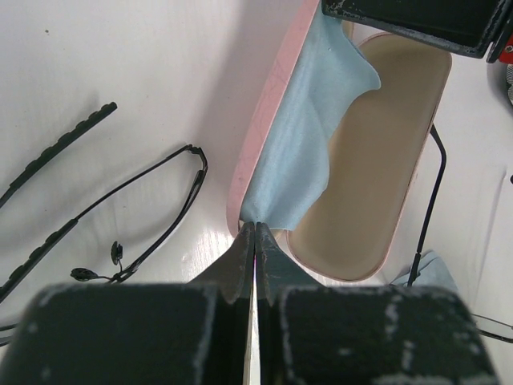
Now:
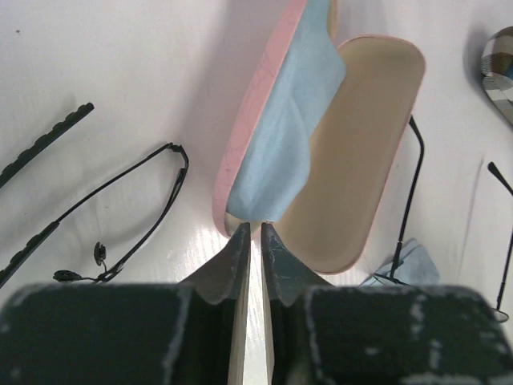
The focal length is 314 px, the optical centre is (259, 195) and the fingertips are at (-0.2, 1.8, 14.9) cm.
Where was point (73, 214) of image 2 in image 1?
[92, 212]
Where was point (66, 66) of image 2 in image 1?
[91, 66]
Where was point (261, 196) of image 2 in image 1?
[277, 204]
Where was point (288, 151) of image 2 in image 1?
[305, 157]
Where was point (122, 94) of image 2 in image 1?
[144, 94]
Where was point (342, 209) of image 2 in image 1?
[362, 217]
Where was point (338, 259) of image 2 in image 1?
[358, 267]
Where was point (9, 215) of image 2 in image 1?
[29, 211]
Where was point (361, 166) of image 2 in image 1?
[383, 173]
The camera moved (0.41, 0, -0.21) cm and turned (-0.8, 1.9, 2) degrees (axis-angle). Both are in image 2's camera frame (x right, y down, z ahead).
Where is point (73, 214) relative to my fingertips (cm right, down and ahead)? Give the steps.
Same point in image 1: (92, 212)
Lens distortion: small
Corrected for the turn = (92, 212) rotated by (0.8, -1.9, -2) degrees = (79, 214)
Shift in x = 79 - 73 = 6 px, too small to triangulate
Depth by eye: about 15.6 cm
Right of the camera = (x - centre x) * depth / focal length = (73 - 259) * 15.6 / 314 = -9.2 cm
Down from the camera = (y - centre y) * depth / focal length = (214 - 195) * 15.6 / 314 = 0.9 cm
From the fingertips = (right, down, depth) - fingertips = (-9.2, 0.9, 15.6) - (-0.2, 1.8, 14.9) = (-9.0, -0.9, 0.7) cm
Between the fingers? no
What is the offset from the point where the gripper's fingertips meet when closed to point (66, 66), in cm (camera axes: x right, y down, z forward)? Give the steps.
Same point in image 1: (91, 66)
Lens distortion: small
Corrected for the turn = (91, 66) rotated by (0.8, -1.9, -2) degrees = (72, 65)
Shift in x = 72 - 66 = 6 px, too small to triangulate
Depth by eye: about 15.2 cm
Right of the camera: about -9.5 cm
Down from the camera: about -6.3 cm
From the fingertips = (right, down, depth) - fingertips = (-9.5, -6.3, 15.2) - (-0.2, 1.8, 14.9) = (-9.3, -8.1, 0.3) cm
Between the fingers? no
